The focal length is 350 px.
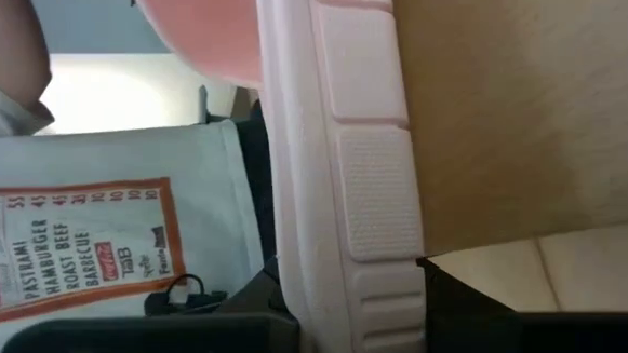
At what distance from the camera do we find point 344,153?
2.53 inches

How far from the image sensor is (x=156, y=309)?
704mm

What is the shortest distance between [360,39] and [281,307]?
0.171 feet

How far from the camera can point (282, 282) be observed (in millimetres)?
64

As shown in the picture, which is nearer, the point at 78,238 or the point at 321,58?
the point at 321,58

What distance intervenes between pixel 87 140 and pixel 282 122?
722mm

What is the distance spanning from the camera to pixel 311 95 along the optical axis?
0.07m

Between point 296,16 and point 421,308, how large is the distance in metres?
0.06

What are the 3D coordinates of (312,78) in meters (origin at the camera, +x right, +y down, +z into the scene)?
(0.000, -0.018, 0.065)

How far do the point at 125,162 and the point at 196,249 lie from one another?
223 millimetres

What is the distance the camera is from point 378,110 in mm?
67

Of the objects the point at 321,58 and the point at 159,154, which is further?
the point at 159,154

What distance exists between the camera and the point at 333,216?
6.3cm

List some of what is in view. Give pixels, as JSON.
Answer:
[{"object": "board", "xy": [510, 116]}]

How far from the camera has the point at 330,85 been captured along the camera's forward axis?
2.59 inches

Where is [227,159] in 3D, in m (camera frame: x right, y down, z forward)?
(-0.186, -0.037, 0.758)

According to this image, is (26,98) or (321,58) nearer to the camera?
(321,58)

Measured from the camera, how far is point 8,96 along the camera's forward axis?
0.57m
